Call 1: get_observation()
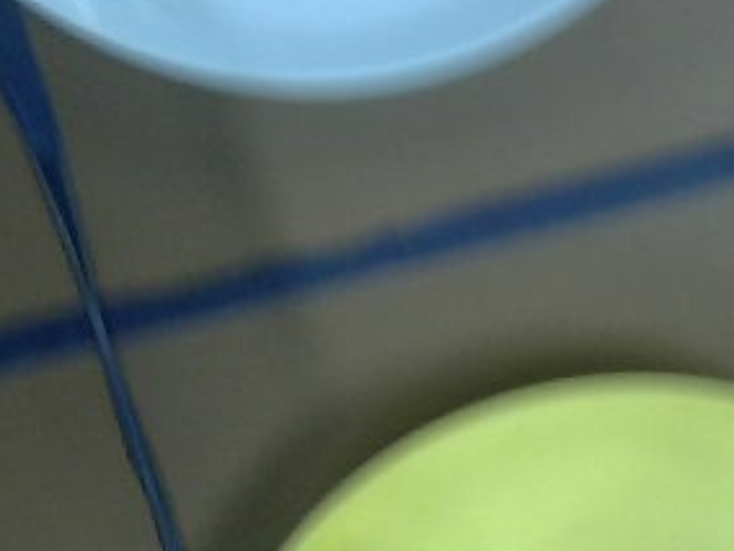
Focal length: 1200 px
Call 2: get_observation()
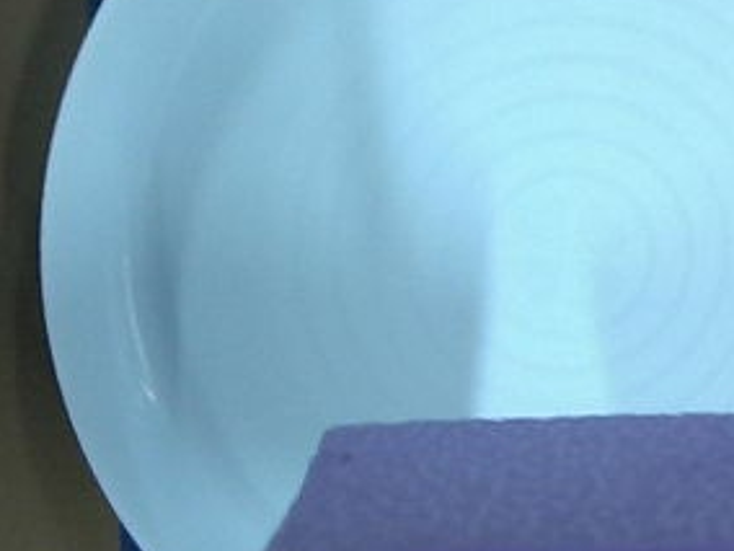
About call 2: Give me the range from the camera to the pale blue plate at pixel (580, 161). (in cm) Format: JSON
{"value_cm": 22.6}
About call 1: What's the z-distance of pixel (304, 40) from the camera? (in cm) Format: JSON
{"value_cm": 24.3}
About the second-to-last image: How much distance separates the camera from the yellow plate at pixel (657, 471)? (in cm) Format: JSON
{"value_cm": 27.1}
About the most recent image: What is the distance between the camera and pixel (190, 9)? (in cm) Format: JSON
{"value_cm": 22.1}
